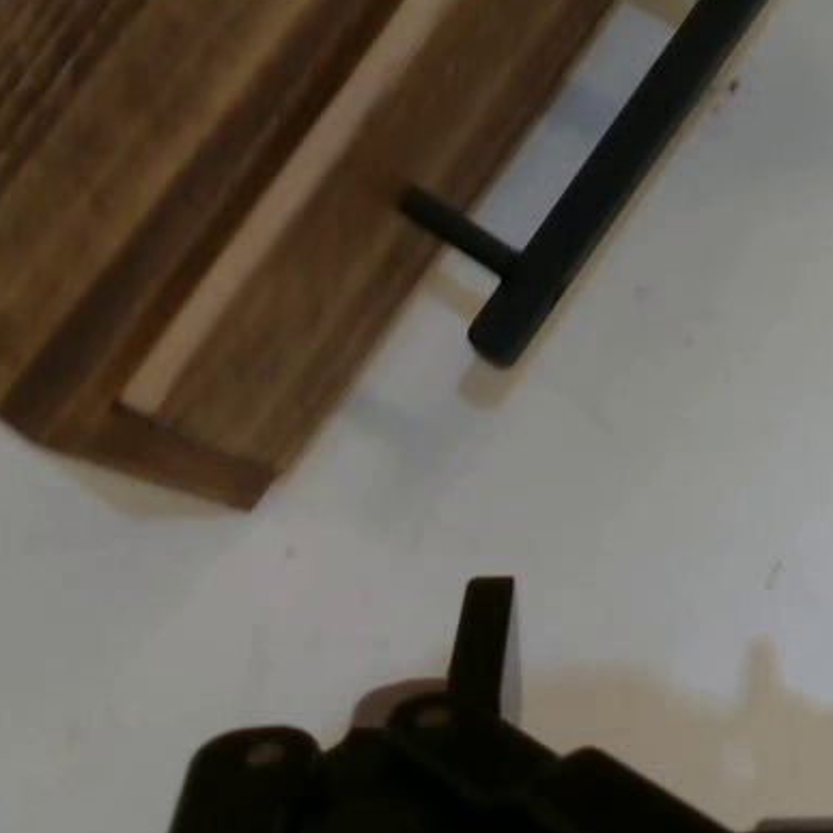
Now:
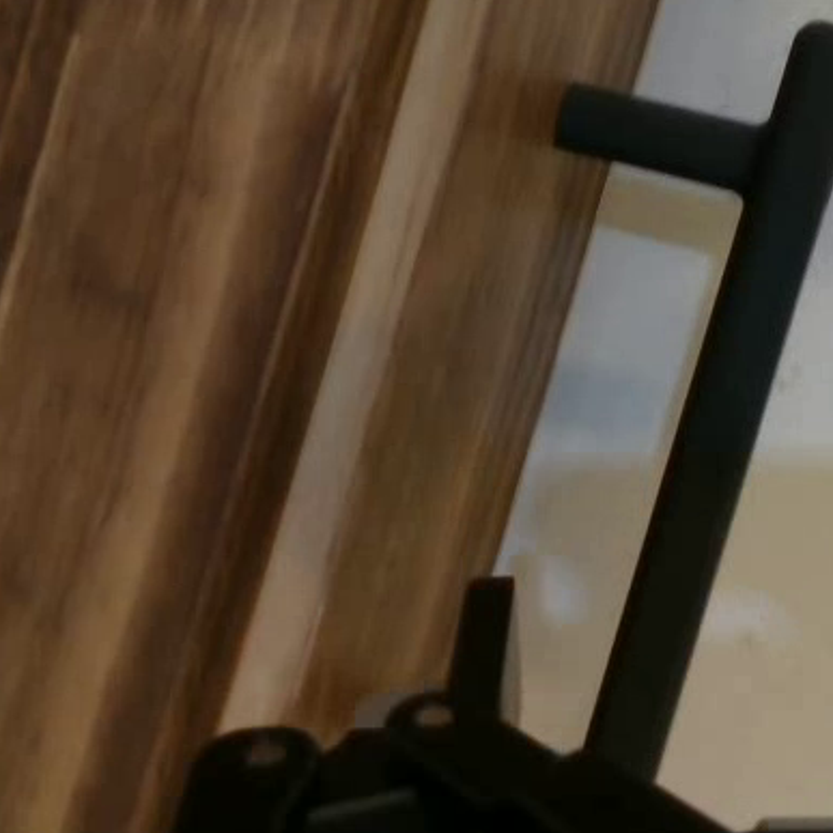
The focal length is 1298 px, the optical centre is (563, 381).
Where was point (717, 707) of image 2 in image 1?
[599, 327]
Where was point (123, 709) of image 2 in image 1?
[295, 33]
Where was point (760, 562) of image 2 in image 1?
[659, 242]
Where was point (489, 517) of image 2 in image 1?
[491, 141]
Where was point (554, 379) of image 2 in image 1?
[558, 88]
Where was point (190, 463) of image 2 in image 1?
out of view
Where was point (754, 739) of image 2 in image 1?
[617, 353]
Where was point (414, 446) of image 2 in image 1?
[490, 1]
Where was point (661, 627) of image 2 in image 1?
[601, 177]
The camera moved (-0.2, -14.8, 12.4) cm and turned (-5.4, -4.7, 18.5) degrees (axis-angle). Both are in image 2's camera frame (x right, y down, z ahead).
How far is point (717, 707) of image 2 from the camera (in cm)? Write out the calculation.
Match in image 1: (599, 327)
Lens distortion: small
Without the rotation = (599, 327) rotated by (5.4, 4.7, -18.5) degrees = (666, 179)
Parallax in y = 179 - 707 = -528 px
Pixels from centre = 179 - 381 = -202 px
Depth = (focal length * move down - pixels from centre * move ahead) / parallax = (1298 * (-14.8) - (-202) * 12.4) / (-528) = (-19210.4 - (-2504.8)) / (-528) = -16705.6 / (-528) = 31.6 cm
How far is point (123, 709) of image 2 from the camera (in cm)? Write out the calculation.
Match in image 1: (295, 33)
Lens distortion: small
Without the rotation = (295, 33) rotated by (5.4, 4.7, -18.5) degrees = (280, -4)
Parallax in y = -4 - 709 = -713 px
Pixels from centre = -4 - 381 = -385 px
Depth = (focal length * move down - pixels from centre * move ahead) / parallax = (1298 * (-14.8) - (-385) * 12.4) / (-713) = (-19210.4 - (-4774)) / (-713) = -14436.4 / (-713) = 20.2 cm
